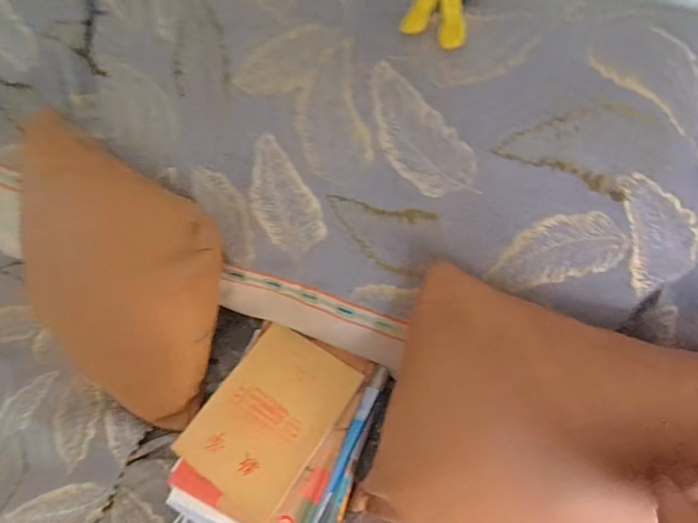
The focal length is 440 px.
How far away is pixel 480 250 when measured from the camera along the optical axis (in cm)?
57.3

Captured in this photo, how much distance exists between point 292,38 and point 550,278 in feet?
1.49

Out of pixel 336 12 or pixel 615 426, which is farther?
pixel 336 12

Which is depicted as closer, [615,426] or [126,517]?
[615,426]

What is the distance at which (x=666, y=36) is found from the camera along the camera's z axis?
0.50 meters

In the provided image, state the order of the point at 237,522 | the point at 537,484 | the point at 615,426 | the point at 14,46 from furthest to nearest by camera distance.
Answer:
the point at 14,46 → the point at 237,522 → the point at 537,484 → the point at 615,426

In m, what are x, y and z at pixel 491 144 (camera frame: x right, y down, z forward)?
(0.168, -0.138, 0.531)

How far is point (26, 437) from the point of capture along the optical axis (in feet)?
2.42

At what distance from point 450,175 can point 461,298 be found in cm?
15.3

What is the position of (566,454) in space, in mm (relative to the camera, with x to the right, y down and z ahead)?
(256, 228, 522)

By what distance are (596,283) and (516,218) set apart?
0.13 meters

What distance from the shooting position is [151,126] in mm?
682

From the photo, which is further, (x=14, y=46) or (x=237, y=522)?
(x=14, y=46)

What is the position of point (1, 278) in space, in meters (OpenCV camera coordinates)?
(-0.758, 0.038, 0.947)

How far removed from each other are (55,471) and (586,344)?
807 millimetres

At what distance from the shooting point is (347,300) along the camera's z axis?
654 mm

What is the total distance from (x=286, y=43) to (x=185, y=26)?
154mm

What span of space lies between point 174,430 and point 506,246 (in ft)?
1.97

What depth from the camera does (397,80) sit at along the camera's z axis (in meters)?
0.54

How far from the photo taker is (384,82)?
54.3cm

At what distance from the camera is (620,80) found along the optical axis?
1.626ft

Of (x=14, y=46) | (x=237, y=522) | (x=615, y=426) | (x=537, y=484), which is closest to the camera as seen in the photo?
(x=615, y=426)

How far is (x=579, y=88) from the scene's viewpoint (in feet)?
1.63
